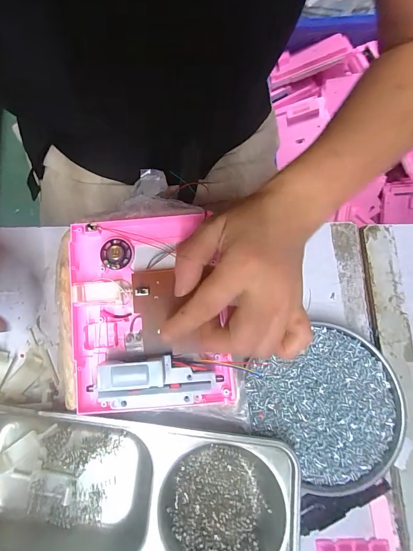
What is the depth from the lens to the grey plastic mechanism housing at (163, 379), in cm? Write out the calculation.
Opposite edges: (96, 381), (213, 372)
Real span parallel to the image plane ≈ 9.4 cm
Span in the image = sqrt((213 - 96)^2 + (381 - 372)^2) = 117 px
Focal length ≈ 310 px
Distance = focal length * real span / span in the image = 310 * 9.4 / 117 = 24.9 cm
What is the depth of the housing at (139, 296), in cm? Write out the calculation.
Opposite edges: (147, 216), (147, 410)
Real span parallel to the image plane ≈ 16.4 cm
Span in the image = 410 - 216 = 194 px
Distance = focal length * real span / span in the image = 310 * 16.4 / 194 = 26.2 cm
